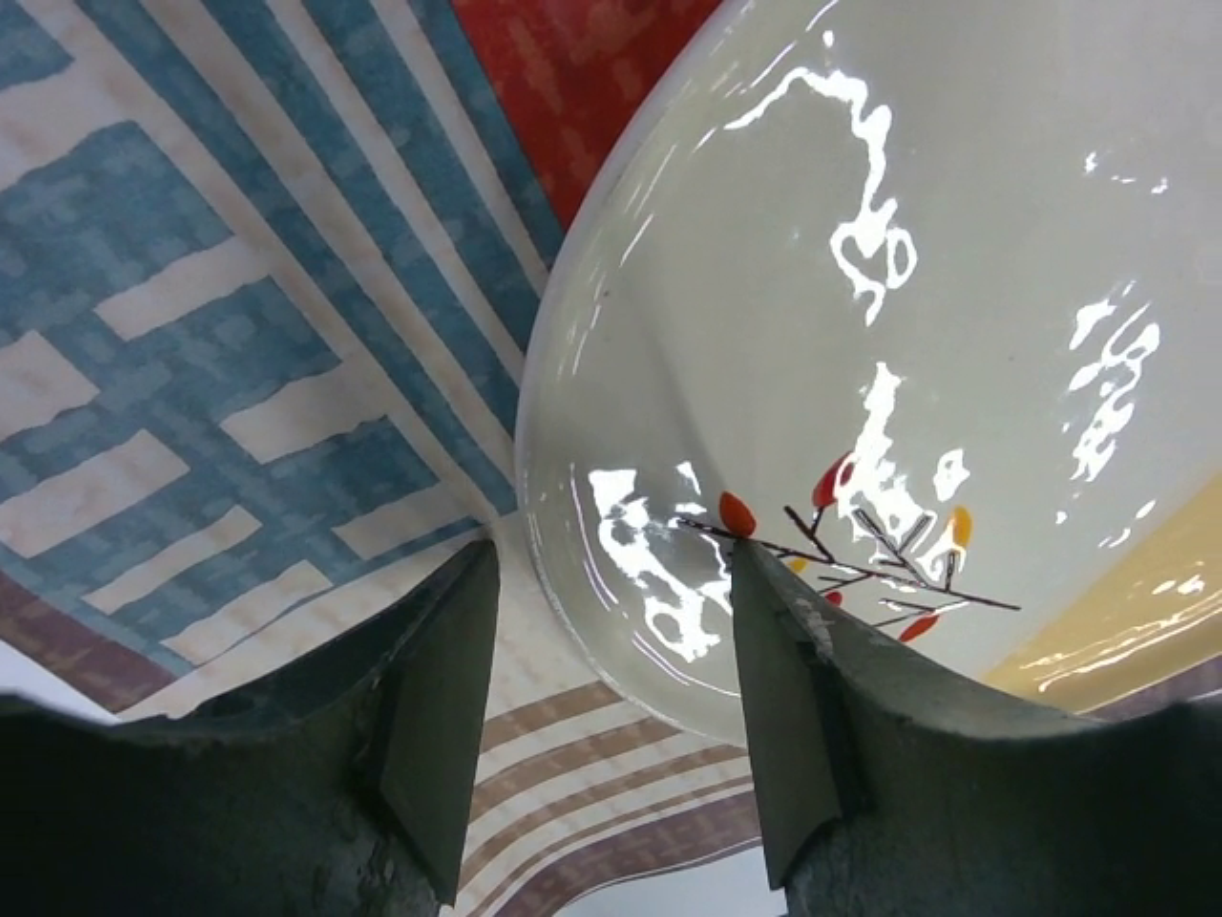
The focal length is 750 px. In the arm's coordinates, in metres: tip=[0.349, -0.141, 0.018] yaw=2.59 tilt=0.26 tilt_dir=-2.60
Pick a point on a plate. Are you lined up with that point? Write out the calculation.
Plate: pixel (881, 316)
Going straight down, the gripper lands at: (619, 560)
Offset right in the image ≈ 0.045 m
Offset up in the image ≈ 0.050 m
Image right, in the arm's axes = (cos(yaw), sin(yaw)) = (cos(2.59), sin(2.59)) = (-0.852, 0.524)
Image up, in the arm's axes = (-sin(yaw), cos(yaw)) = (-0.524, -0.852)
Move = offset right × image right + offset up × image up = 0.045 × (-0.852, 0.524) + 0.050 × (-0.524, -0.852) = (-0.065, -0.019) m
Target = tip + move = (0.349, -0.141) + (-0.065, -0.019) = (0.284, -0.160) m
Distance to move = √((-0.065)² + (-0.019)²) = 0.068 m
Lined up (within 0.02 m)? 0.068 ≥ 0.02, so no
